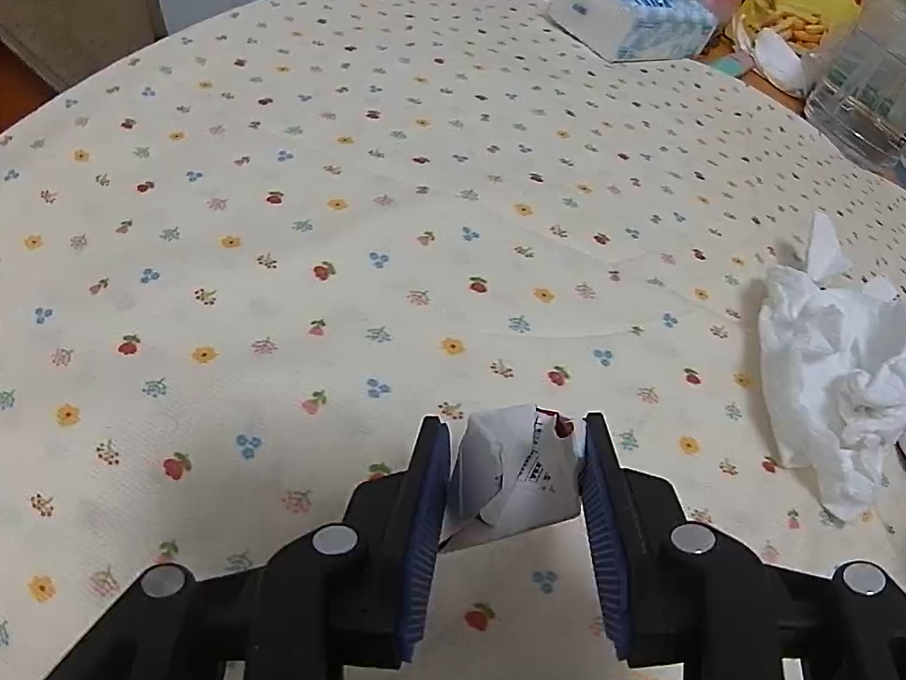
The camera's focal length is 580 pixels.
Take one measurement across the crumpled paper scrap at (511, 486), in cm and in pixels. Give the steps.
Real size ≈ 2.8 cm
Edge pixels: (510, 537), (515, 406)
Size in pixels = √((515 − 510)² + (537 − 406)²) = 131 px
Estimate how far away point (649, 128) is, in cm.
37.7
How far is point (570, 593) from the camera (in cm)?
14.3
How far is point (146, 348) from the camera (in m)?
0.153
